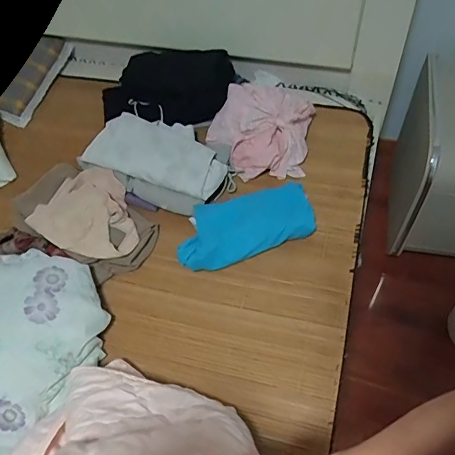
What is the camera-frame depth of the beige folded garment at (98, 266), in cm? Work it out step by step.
Edge pixels: (30, 186), (141, 264)
Real size across the view ≈ 32.4 cm
Apparent size = √((141 − 30)² + (264 − 186)²) = 136 px
Focal length ≈ 430 px
Distance from the camera = focal length × real size ÷ apparent size = 430 × 32.4 ÷ 136 = 102.4 cm
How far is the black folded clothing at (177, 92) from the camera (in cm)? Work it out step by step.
Edge pixels: (102, 91), (228, 90)
Real size across the view ≈ 35.5 cm
Apparent size = √((228 − 102)² + (91 − 90)²) = 126 px
Distance from the camera = focal length × real size ÷ apparent size = 430 × 35.5 ÷ 126 = 121.2 cm
